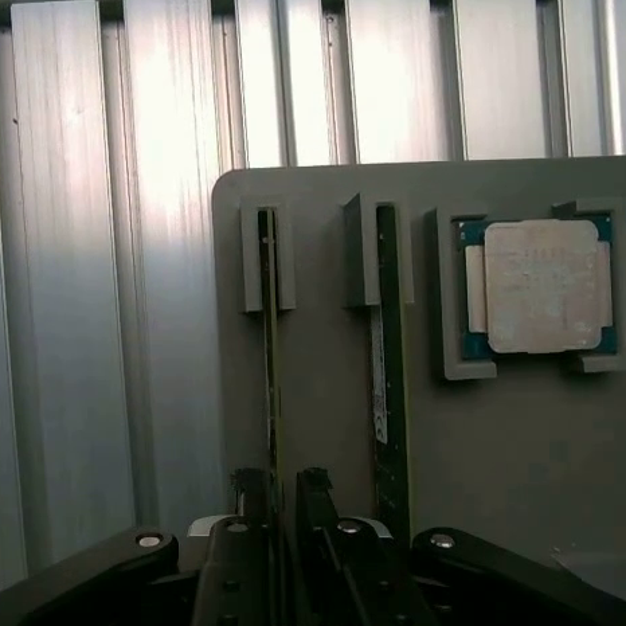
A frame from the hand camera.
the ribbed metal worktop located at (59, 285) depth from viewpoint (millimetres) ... 187
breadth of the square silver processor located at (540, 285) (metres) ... 0.041
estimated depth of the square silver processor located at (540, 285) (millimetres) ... 171
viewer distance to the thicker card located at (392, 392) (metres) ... 0.163
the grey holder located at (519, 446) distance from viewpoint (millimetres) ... 184
